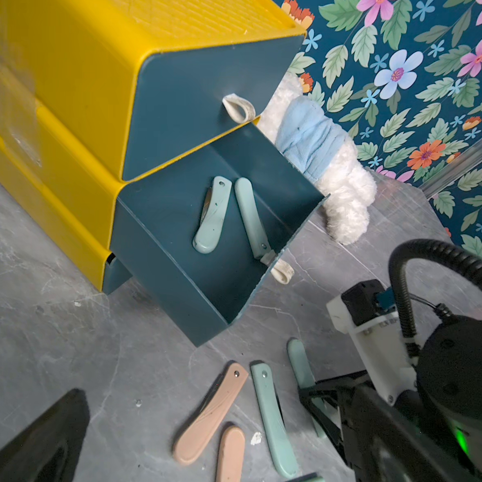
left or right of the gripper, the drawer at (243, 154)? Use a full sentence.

Relative to the gripper, the drawer at (243, 154) is on the right.

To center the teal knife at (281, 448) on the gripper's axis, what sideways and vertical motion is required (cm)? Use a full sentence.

The sideways and vertical offset from the gripper's axis to the teal knife at (281, 448) is 5.4 centimeters to the right and 19.6 centimeters down.

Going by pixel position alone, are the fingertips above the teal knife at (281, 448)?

Yes.

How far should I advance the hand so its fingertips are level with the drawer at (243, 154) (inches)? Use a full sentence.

Counting only the direction the gripper points, the drawer at (243, 154) is ahead of the jaw tips by 10.1 inches.

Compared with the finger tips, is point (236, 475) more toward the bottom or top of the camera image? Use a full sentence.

Point (236, 475) is nearer the bottom of the camera image than the finger tips.

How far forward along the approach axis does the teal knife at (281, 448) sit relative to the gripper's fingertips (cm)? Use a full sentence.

The approach depth from the fingertips to the teal knife at (281, 448) is about 9.2 centimeters.

